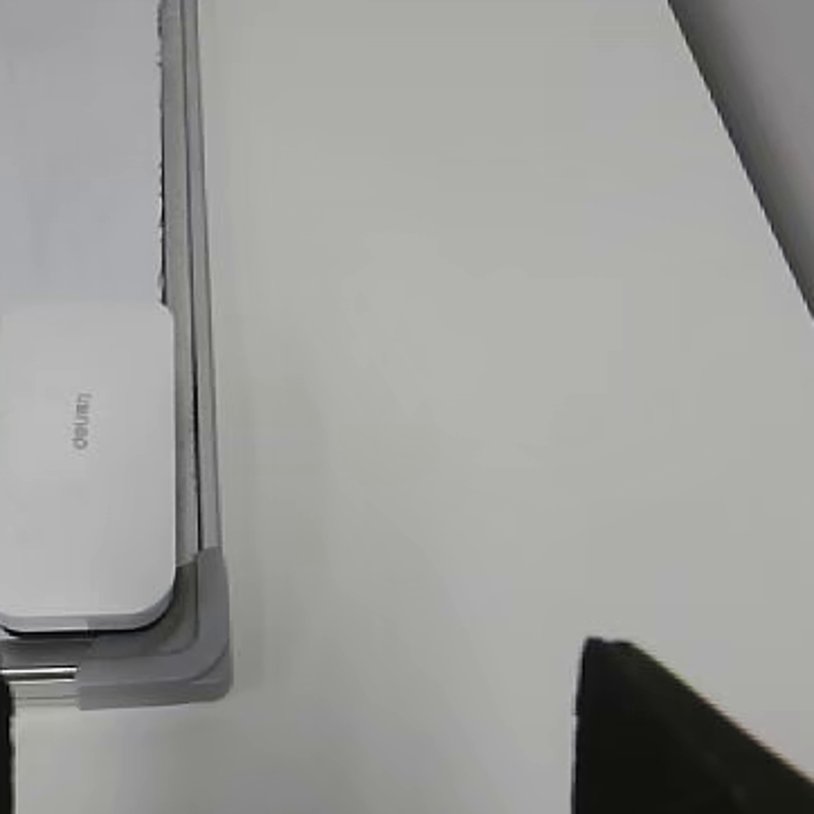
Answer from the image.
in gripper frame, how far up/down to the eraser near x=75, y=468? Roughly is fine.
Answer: 6 centimetres down.
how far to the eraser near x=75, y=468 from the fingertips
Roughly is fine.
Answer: About 24 centimetres.
